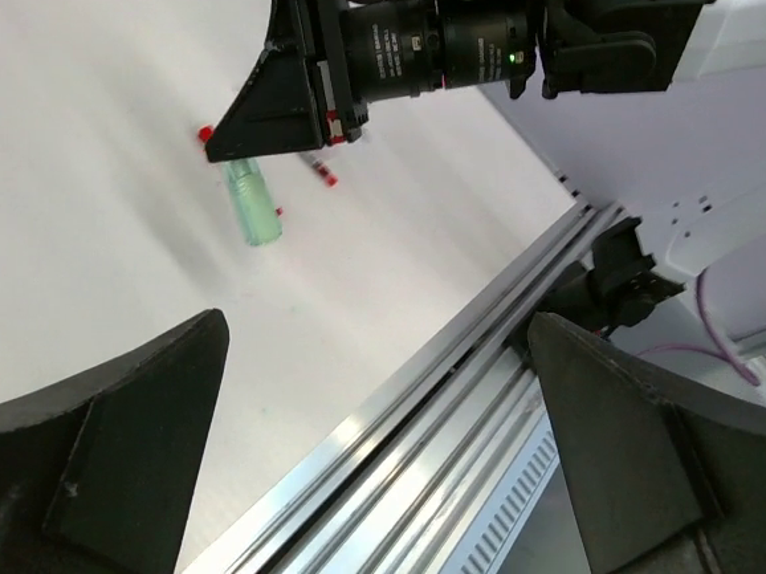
Question: Quick check: fingertips to the metal rail located at (494, 375), along the approach axis, how far, in millimetres? Just the number.
Answer: 166

Question: To center the gripper on the metal rail located at (494, 375), go left or right?
Answer: right

